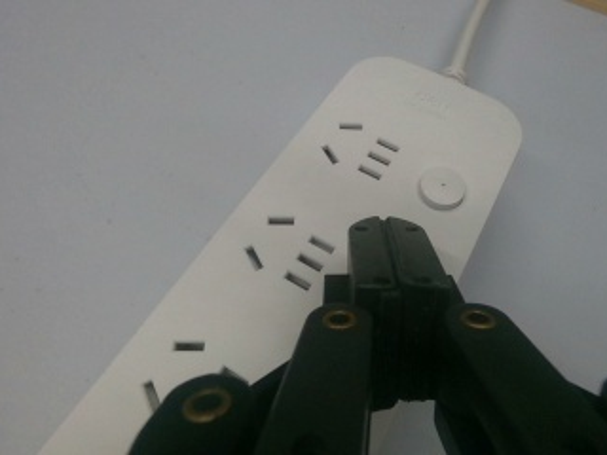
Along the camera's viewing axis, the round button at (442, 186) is 12.6 cm out.
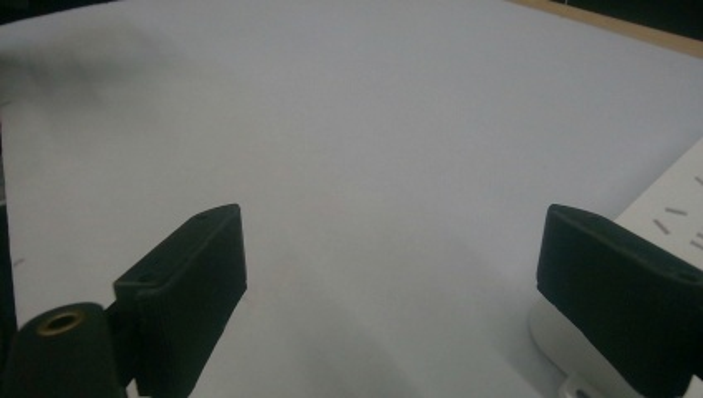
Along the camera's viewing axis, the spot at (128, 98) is 30.6 cm out.
